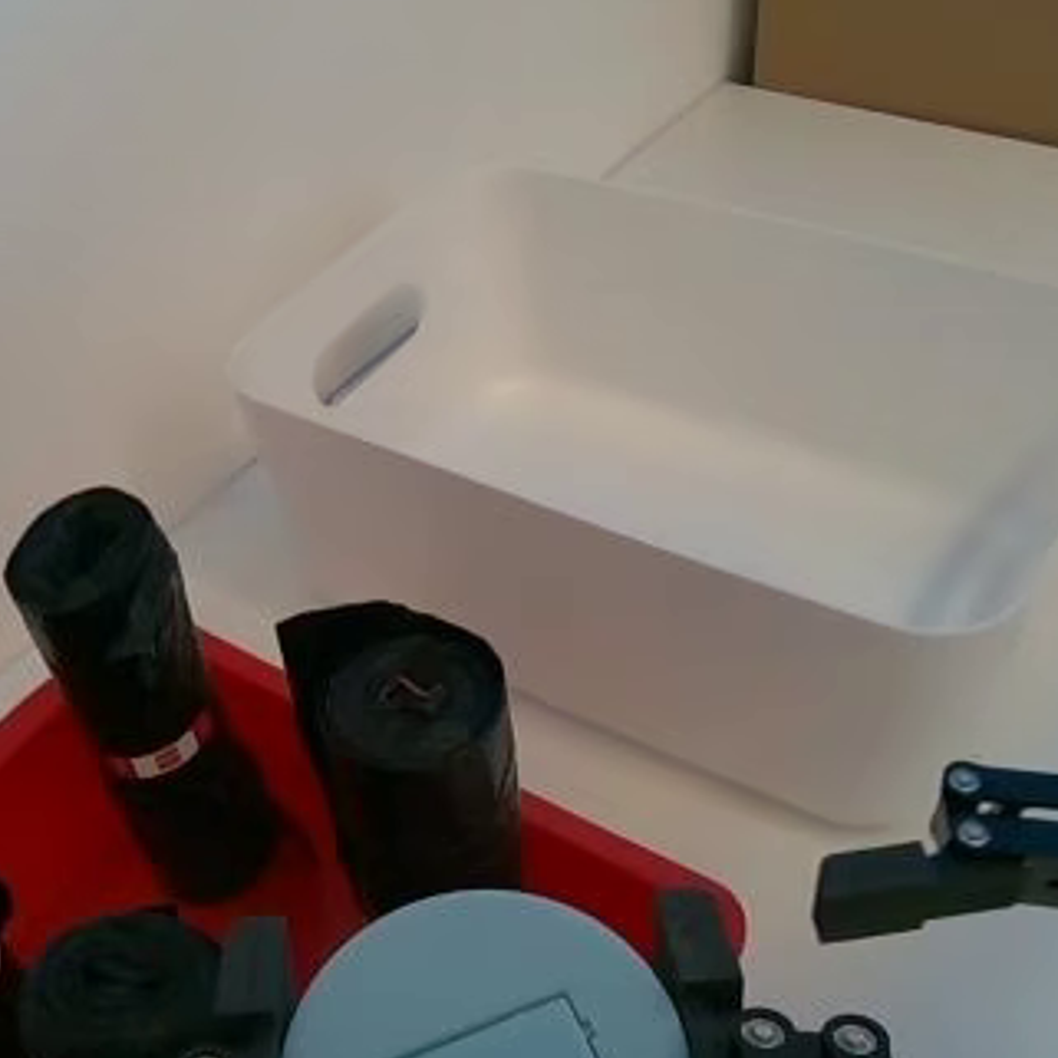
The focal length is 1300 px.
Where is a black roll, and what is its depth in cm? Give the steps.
Pixel: (397, 693)
Edges: (319, 768), (509, 729)
Span in pixels = √((509 - 319)² + (768 - 729)²) = 194 px
True span ≈ 4.6 cm
Distance from the camera = focal length × true span / span in pixels = 1300 × 4.6 / 194 = 30.8 cm
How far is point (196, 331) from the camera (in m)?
0.58
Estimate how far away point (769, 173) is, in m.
0.81
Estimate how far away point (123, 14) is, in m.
0.49
